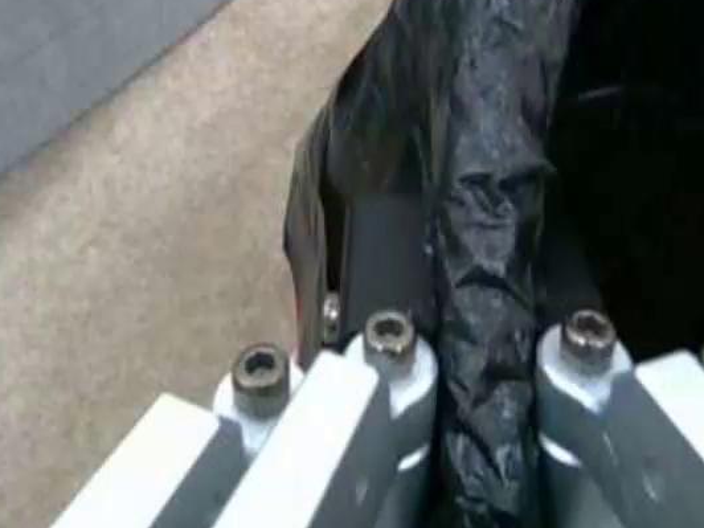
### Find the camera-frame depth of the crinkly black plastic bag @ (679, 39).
169 mm or so.

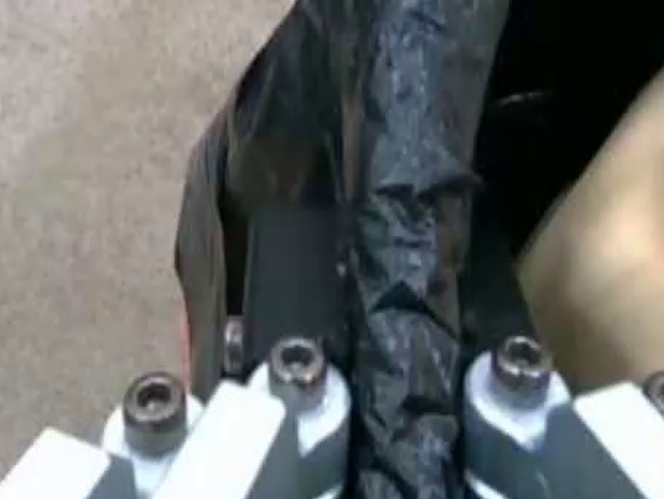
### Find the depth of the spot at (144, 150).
503 mm or so.

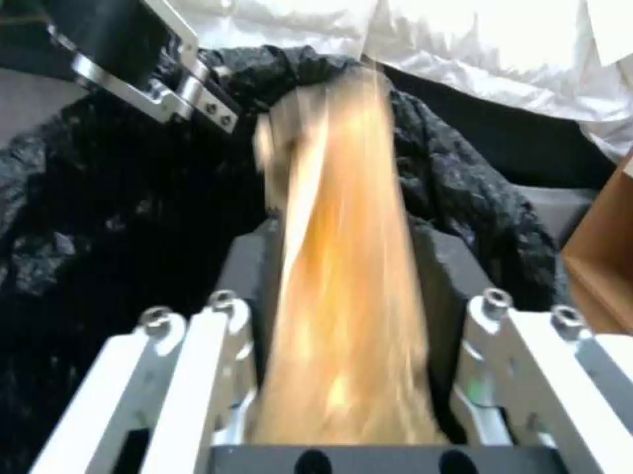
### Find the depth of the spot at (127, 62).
140 mm or so.

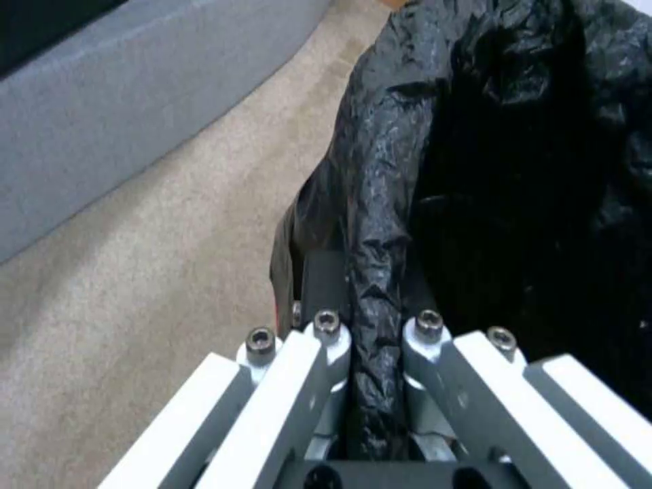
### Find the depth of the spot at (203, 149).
582 mm or so.

